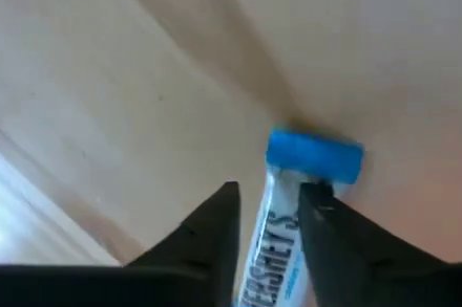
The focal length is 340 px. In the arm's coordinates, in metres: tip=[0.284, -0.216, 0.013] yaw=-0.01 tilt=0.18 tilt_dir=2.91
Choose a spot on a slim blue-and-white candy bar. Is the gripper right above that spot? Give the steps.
Slim blue-and-white candy bar: pixel (308, 158)
Where the gripper would land: (273, 196)
Gap right in the image ≈ 0.011 m
Gap up in the image ≈ 0.014 m
Image right, in the arm's axes = (cos(yaw), sin(yaw)) = (cos(-0.01), sin(-0.01)) = (1.000, -0.010)
Image up, in the arm's axes = (-sin(yaw), cos(yaw)) = (0.010, 1.000)
Move = gap right · image right + gap up · image up = 0.011 · (1.000, -0.010) + 0.014 · (0.010, 1.000) = (0.011, 0.014) m
Target = tip + move = (0.284, -0.216) + (0.011, 0.014) = (0.295, -0.202) m
Distance to move = √(0.011² + 0.014²) = 0.018 m
Lined up (within 0.02 m)? 0.018 < 0.02, so yes
